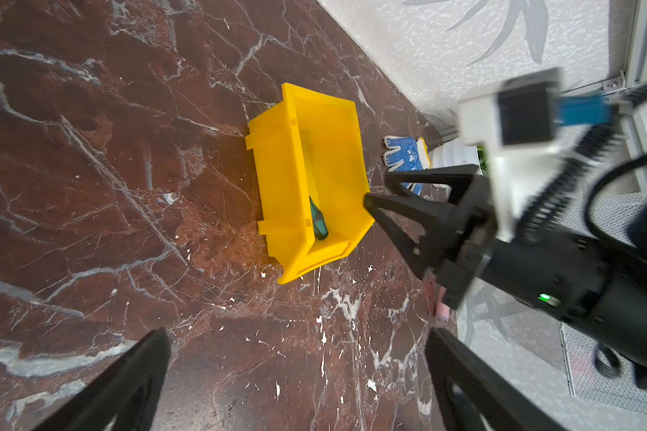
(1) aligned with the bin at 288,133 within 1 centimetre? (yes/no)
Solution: No
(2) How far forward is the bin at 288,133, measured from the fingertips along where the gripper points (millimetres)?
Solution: 183 millimetres ahead.
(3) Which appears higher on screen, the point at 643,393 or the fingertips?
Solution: The fingertips are higher in the picture.
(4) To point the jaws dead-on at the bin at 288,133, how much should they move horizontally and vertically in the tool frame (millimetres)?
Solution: It's 7 millimetres left and 22 millimetres up.
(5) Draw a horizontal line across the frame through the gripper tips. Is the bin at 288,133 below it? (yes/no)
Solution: No.
